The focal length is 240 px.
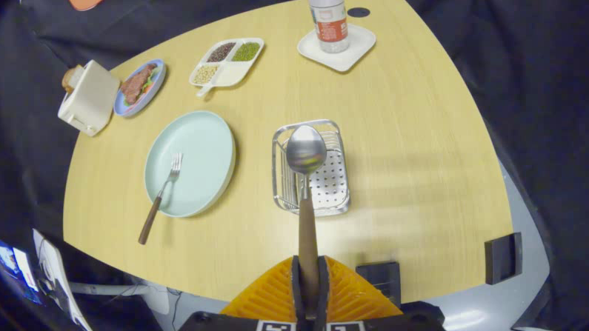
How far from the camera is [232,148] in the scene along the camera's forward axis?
14.28 inches

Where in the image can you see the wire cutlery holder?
(327, 192)

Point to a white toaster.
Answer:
(88, 96)

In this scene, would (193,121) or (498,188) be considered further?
(193,121)

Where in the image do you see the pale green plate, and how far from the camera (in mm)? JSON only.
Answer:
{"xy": [201, 147], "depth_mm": 410}

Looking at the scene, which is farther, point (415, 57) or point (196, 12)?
point (196, 12)

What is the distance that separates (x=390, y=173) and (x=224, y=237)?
0.265 m

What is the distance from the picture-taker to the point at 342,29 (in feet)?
1.151

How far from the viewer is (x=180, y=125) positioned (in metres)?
0.428

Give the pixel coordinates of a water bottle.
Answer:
(327,7)

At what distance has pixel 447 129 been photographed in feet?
0.999

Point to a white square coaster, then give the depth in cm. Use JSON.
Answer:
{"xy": [353, 49], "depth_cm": 39.8}

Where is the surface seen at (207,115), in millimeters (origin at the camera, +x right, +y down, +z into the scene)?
(-160, -101, 408)

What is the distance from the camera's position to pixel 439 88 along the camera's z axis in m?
0.331

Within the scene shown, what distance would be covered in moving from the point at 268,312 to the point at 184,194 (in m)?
0.357

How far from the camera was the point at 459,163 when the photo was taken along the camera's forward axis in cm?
28.2

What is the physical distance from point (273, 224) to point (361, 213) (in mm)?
123

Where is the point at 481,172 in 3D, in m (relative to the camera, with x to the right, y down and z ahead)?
(0.266, 0.016, 0.266)

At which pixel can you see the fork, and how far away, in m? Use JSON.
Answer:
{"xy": [162, 195], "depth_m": 0.370}

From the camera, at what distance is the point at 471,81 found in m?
0.747

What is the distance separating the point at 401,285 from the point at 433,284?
0.140ft

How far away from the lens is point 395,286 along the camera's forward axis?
228 mm

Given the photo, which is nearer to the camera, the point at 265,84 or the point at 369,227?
the point at 369,227
